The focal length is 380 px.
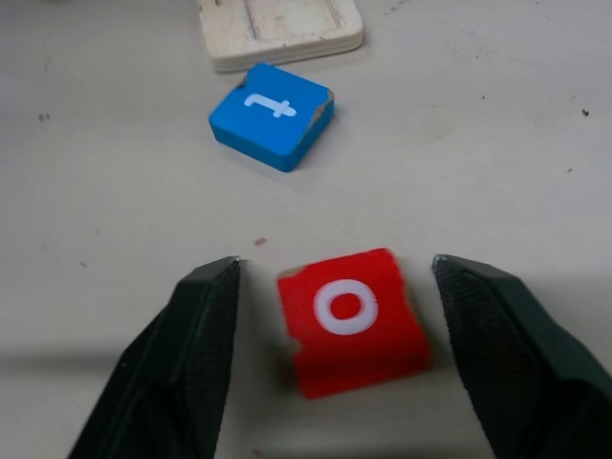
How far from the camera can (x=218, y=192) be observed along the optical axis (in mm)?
111

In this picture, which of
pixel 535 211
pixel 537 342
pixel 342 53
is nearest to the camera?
pixel 537 342

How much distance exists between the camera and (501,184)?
0.376 feet

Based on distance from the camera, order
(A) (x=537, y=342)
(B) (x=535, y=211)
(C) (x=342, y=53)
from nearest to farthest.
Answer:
(A) (x=537, y=342) < (B) (x=535, y=211) < (C) (x=342, y=53)

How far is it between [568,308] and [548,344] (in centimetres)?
4.1

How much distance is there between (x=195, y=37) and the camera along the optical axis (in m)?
0.143

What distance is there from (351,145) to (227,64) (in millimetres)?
54

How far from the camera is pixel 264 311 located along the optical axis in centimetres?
9.7

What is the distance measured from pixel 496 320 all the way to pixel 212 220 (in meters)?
0.075

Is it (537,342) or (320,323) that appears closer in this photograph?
(537,342)

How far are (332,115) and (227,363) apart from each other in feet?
0.275

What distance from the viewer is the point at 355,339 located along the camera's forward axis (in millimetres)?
89

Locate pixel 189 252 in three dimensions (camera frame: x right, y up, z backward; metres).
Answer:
(-0.030, -0.007, -0.102)

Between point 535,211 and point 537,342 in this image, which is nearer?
point 537,342

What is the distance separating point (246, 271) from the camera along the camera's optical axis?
0.103m

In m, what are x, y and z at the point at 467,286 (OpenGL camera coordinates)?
(0.036, -0.013, -0.083)

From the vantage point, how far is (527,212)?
110 millimetres

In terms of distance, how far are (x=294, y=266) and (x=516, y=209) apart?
0.068 meters

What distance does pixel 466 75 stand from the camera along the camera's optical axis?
0.437ft

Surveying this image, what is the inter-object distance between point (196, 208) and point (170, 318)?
0.045 meters

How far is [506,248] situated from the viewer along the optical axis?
104 mm

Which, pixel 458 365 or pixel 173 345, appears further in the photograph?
pixel 458 365

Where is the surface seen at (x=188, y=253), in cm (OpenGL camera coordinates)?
(-3.1, -0.7, -10.2)
